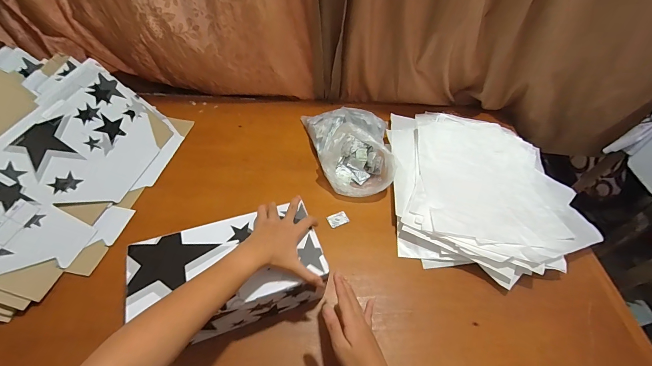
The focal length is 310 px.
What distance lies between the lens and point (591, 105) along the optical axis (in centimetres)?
80.2

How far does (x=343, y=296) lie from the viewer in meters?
0.435

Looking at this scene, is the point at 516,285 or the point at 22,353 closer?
the point at 22,353

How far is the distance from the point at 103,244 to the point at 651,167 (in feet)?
4.179

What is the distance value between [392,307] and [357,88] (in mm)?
594

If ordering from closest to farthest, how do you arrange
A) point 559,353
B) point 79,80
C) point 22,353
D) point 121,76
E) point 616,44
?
point 22,353, point 559,353, point 79,80, point 616,44, point 121,76

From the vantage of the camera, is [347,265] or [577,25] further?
[577,25]

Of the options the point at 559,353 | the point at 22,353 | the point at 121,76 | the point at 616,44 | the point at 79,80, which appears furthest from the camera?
the point at 121,76

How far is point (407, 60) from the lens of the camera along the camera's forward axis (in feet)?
2.471

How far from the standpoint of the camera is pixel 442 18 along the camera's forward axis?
657mm

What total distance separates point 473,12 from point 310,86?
426 mm

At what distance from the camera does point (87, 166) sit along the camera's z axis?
58.8 cm

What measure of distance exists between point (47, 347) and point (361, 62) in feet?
2.700

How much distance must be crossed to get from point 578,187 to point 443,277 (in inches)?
28.56

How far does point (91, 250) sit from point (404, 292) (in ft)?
1.882

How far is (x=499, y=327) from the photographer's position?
534 millimetres

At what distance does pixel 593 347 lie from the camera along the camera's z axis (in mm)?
513

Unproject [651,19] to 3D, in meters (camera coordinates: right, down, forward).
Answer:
(0.666, -0.334, 0.630)

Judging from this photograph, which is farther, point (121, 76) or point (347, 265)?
point (121, 76)

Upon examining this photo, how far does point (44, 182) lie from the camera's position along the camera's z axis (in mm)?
533

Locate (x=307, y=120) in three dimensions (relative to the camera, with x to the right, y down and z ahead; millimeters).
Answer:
(-48, -164, 802)

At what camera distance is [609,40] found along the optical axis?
26.63 inches

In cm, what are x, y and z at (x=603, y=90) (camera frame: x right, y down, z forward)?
(68.7, -22.8, 76.4)
